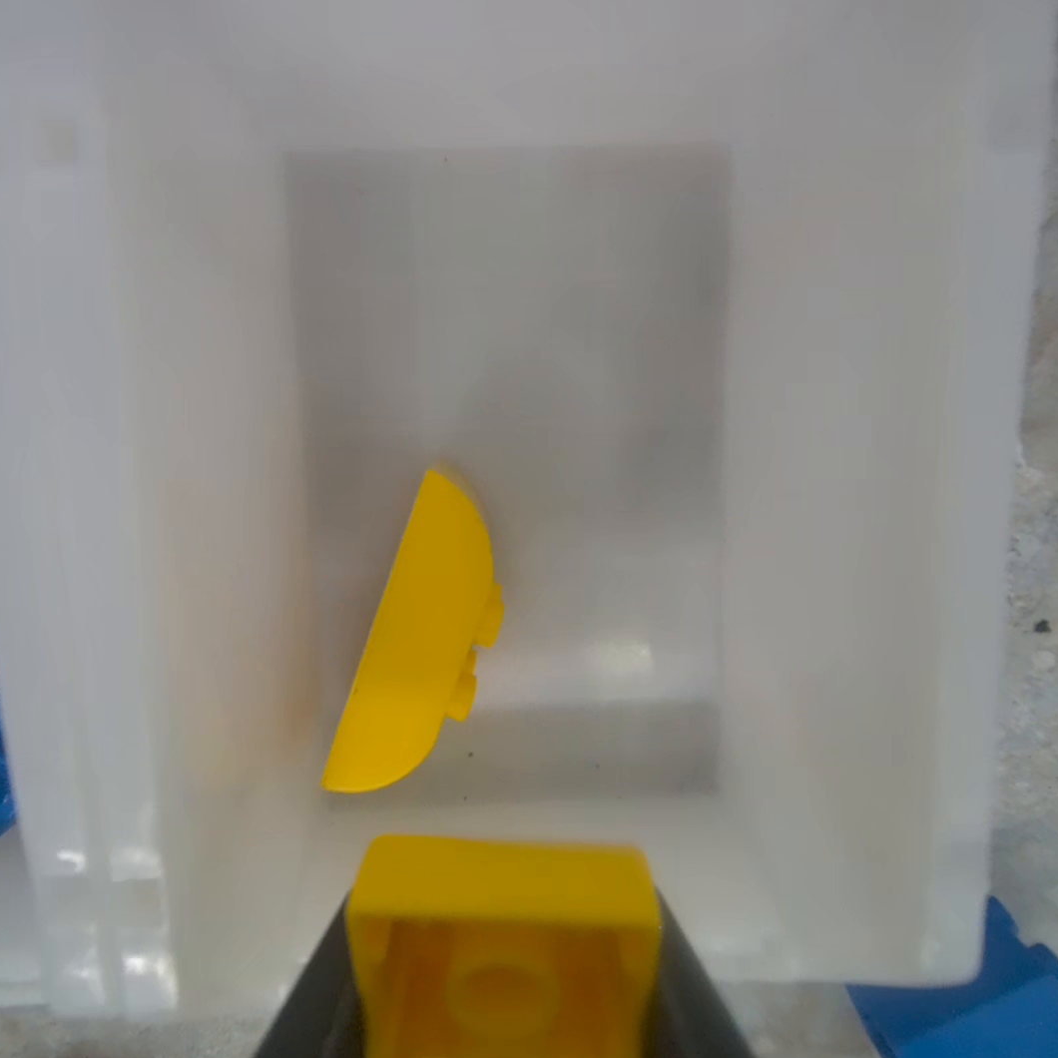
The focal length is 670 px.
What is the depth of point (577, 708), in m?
0.168
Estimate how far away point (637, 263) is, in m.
0.154
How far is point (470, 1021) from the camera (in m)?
0.075
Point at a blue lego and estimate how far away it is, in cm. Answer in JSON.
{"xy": [987, 1044], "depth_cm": 15.2}
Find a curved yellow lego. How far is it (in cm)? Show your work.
Location: (442, 612)
Edge pixels: (372, 625), (475, 661)
Span in pixels = sqrt((475 - 372)^2 + (661 - 625)^2) = 109 px
Physical span: about 2.1 cm
Depth = focal length * physical span / span in pixels = 670 * 2.1 / 109 = 12.9 cm
